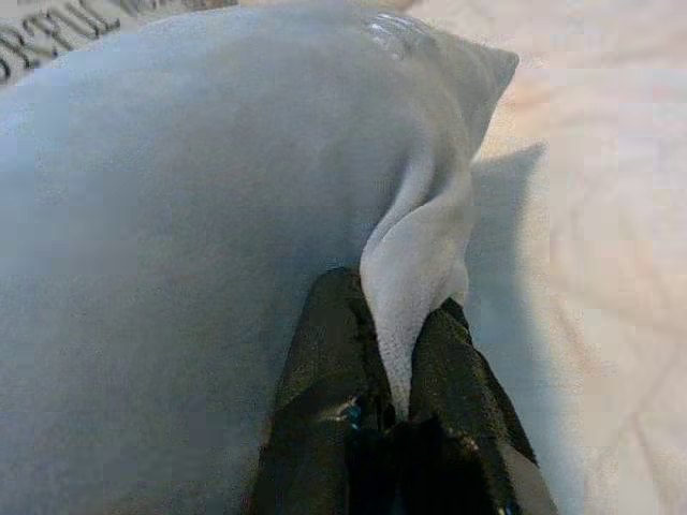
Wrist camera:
Work out how far pixel (572, 456) is from pixel (224, 25). I need it in millimeters. Tell me briefly.
Answer:
I get 217 millimeters.
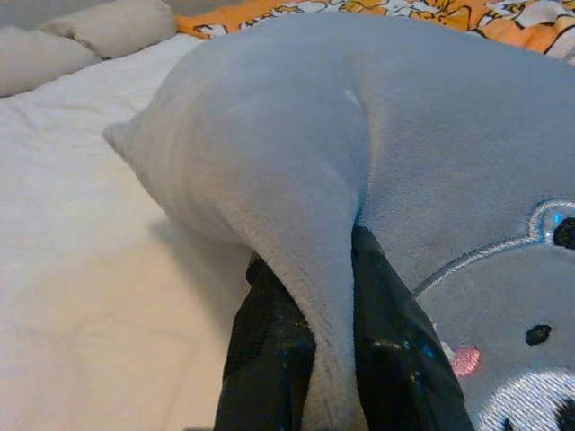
Work out how far pixel (513, 24) is from pixel (99, 416). I need it in millimeters. Tell me briefly.
Answer:
I get 776 millimeters.
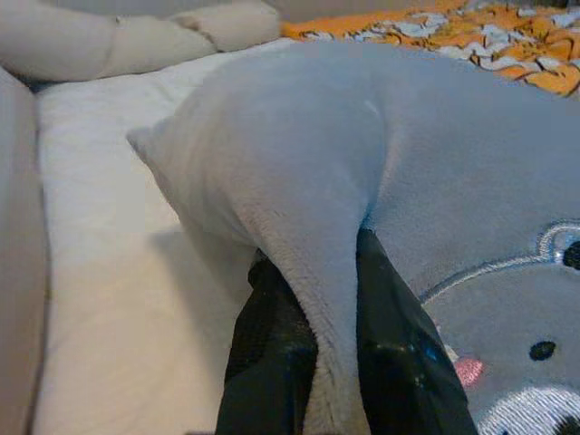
Work out how far pixel (536, 191) is from pixel (201, 371). I need it in millimeters. Tell me briefly.
Answer:
I get 271 millimeters.
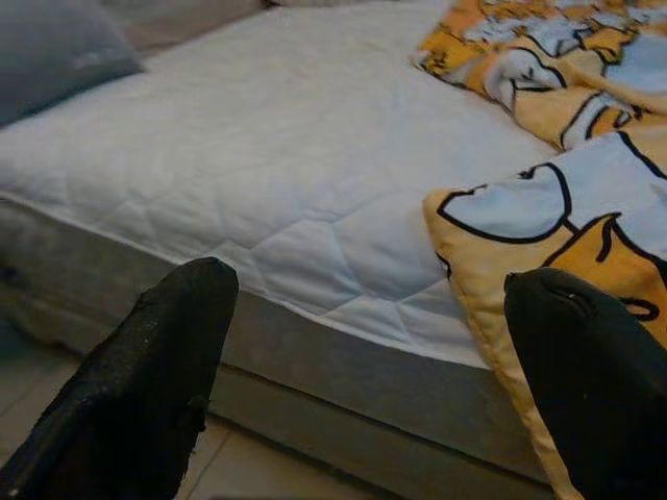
Work out how far pixel (244, 238) is from pixel (548, 325). I need it in millimeters. Tell me briefly.
Answer:
I get 444 millimeters.
